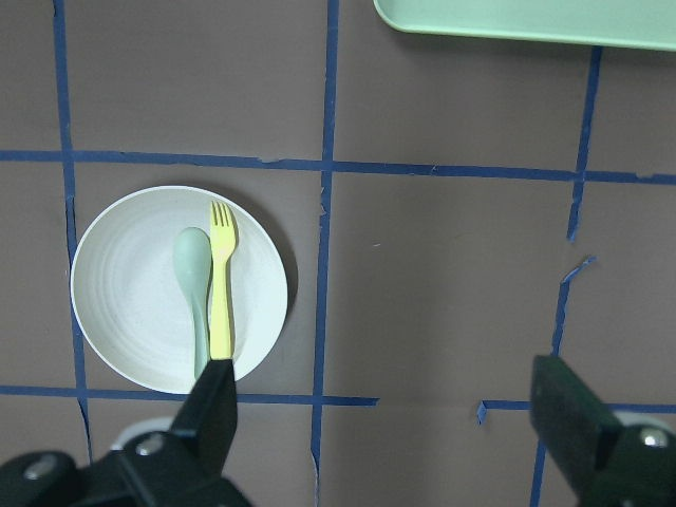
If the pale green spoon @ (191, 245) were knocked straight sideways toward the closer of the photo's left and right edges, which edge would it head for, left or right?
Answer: left
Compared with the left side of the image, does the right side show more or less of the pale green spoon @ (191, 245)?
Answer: less
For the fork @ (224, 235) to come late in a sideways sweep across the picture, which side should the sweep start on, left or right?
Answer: right
